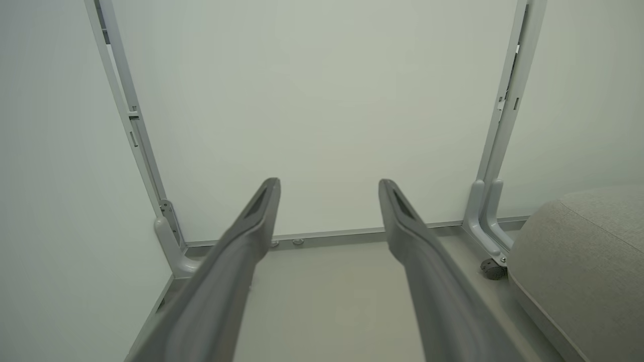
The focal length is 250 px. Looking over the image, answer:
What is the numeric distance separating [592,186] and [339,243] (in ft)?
2.91

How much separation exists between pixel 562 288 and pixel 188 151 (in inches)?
33.15

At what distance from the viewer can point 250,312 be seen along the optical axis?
609mm

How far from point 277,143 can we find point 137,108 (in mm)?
324

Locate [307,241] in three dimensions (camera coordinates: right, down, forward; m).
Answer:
(-0.052, 0.229, 0.847)

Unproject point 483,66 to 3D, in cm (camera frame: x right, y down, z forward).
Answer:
(40.5, -27.4, 61.4)

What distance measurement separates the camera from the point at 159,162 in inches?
24.21

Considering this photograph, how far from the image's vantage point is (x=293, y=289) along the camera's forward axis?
26.46 inches

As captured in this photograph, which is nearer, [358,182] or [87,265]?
[87,265]

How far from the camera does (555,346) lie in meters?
0.47

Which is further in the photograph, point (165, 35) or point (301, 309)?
point (301, 309)

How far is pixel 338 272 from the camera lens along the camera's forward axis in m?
0.72

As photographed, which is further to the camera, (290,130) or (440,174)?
(440,174)

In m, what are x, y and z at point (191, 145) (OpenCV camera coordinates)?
(-0.324, -0.073, 0.609)

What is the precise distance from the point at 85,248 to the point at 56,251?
1.94 inches

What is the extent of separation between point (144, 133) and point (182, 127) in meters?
0.09

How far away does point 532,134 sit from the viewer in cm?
70.5

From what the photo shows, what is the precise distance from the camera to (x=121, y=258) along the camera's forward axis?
1.462 feet

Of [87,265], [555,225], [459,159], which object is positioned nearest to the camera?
[87,265]

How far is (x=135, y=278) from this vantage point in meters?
0.48

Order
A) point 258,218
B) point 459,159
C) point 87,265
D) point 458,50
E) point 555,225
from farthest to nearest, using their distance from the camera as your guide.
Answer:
point 459,159 > point 458,50 > point 555,225 > point 87,265 > point 258,218

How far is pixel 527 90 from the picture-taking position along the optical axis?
25.52 inches

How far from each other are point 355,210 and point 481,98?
1.507 feet
